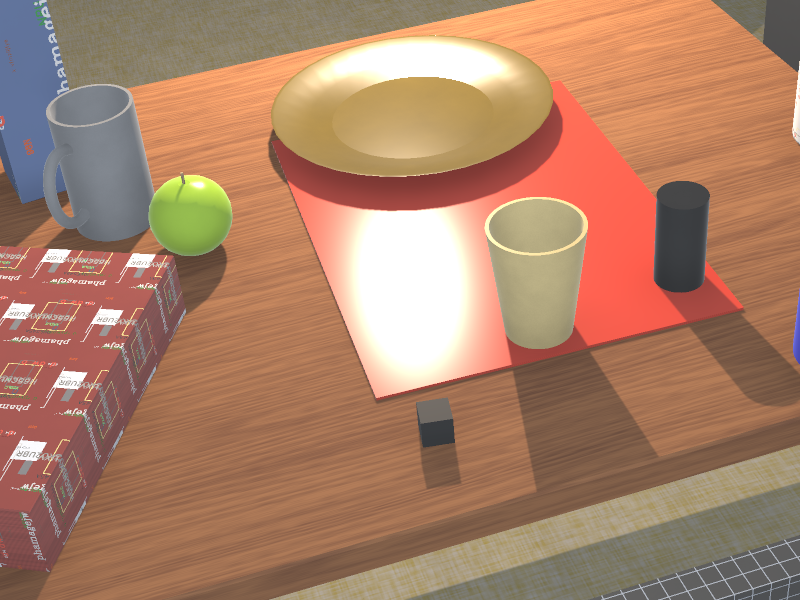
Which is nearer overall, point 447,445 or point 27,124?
point 447,445

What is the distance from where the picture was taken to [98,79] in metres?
2.723

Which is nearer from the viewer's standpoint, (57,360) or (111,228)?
(57,360)

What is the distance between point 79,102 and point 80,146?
0.066 metres

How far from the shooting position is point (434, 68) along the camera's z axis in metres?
1.357

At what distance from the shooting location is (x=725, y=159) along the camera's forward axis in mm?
1201

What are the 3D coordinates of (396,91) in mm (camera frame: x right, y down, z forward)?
(-3, -203, 1333)

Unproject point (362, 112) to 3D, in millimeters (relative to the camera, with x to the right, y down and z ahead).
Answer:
(-36, -178, 1306)

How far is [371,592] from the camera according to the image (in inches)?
63.90

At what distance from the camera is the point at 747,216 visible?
113.0cm

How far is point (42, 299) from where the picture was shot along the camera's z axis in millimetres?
1022

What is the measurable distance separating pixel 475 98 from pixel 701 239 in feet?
1.157

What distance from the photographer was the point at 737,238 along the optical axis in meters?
1.107

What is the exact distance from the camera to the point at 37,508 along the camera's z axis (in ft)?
2.810

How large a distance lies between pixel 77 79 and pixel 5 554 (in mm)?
1987

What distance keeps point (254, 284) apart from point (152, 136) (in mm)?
277

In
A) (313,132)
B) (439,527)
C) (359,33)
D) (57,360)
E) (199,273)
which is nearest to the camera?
(439,527)

